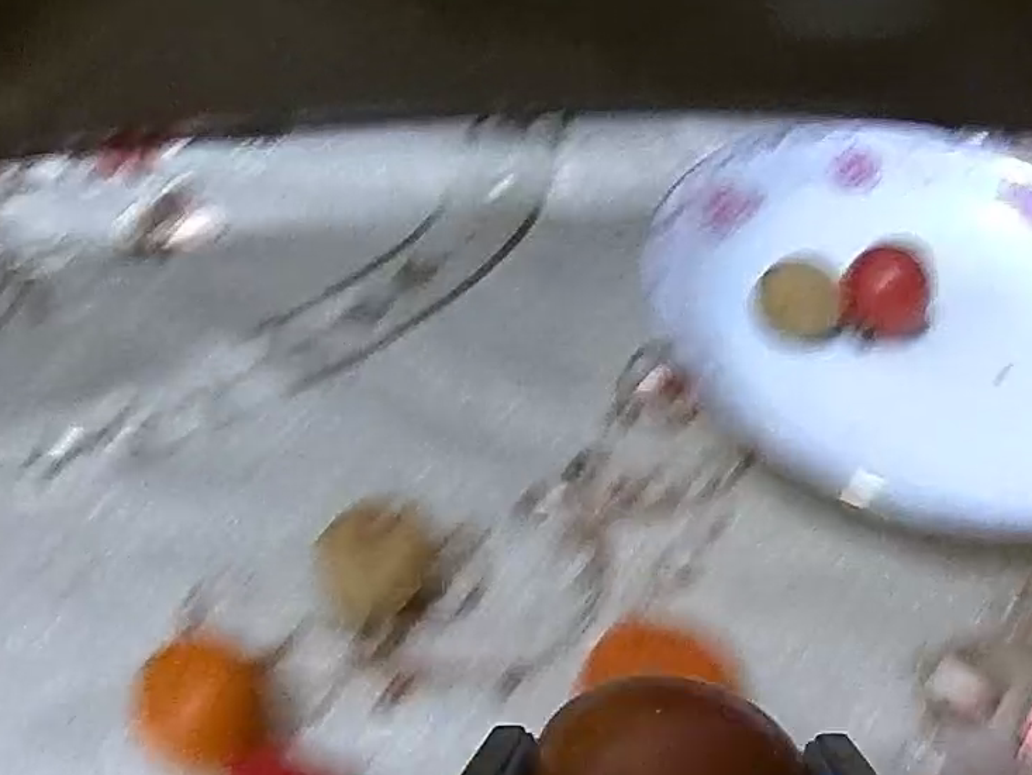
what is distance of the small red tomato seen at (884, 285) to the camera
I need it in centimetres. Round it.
30 centimetres
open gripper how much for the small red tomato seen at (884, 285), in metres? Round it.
0.03 metres
